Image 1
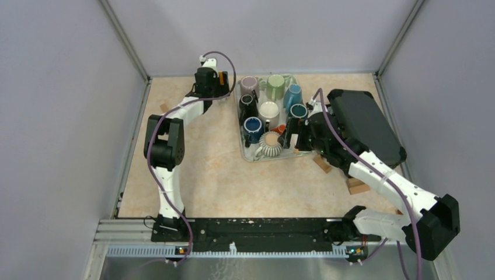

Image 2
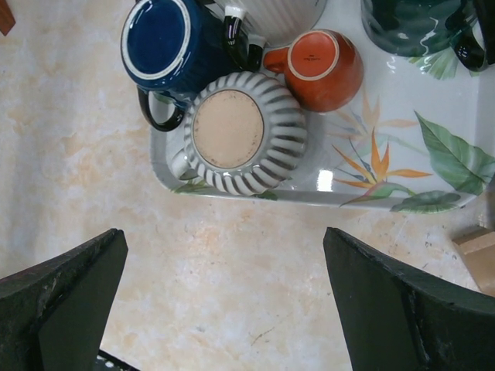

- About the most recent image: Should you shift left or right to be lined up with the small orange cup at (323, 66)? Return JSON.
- {"answer": "right"}
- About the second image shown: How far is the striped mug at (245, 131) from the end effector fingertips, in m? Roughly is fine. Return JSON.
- {"answer_m": 0.11}
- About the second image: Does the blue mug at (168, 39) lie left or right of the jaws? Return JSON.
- {"answer": "left"}
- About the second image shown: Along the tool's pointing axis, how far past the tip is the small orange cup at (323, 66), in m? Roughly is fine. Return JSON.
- {"answer_m": 0.15}
